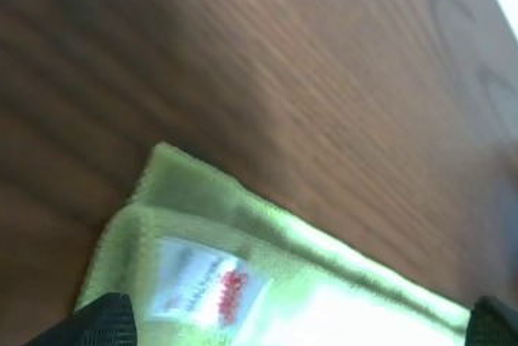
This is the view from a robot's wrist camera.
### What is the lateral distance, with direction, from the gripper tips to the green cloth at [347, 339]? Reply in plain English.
Something like 25 mm right.

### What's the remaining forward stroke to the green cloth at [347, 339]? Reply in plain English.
Still 88 mm.

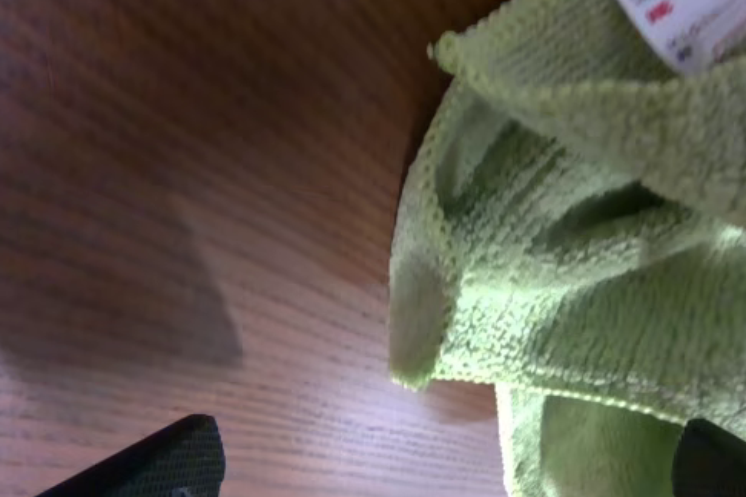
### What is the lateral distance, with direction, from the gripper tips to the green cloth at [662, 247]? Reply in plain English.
Something like 49 mm right.

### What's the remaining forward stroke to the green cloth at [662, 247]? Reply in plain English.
Still 30 mm.

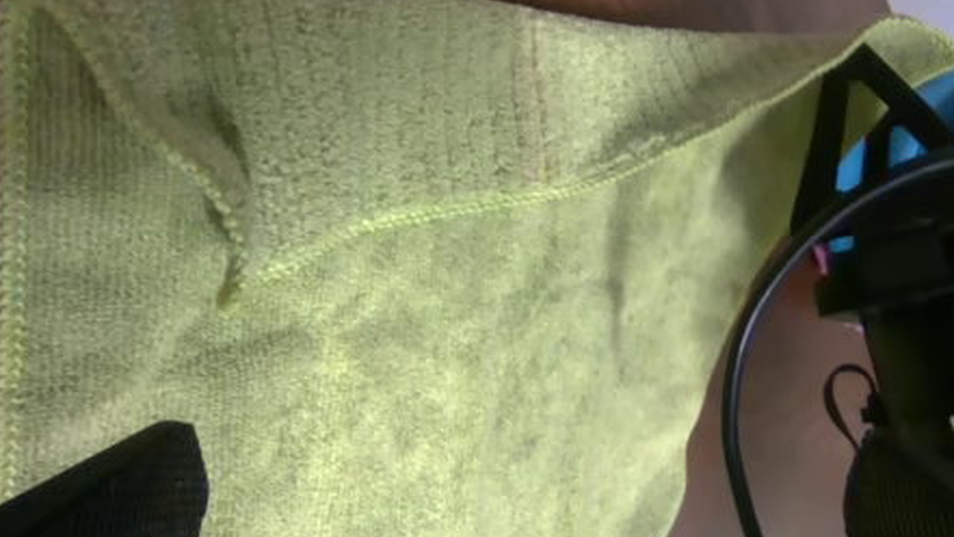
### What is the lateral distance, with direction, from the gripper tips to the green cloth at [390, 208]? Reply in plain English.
Something like 34 mm left.

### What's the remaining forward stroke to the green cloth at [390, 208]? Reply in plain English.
Still 101 mm.

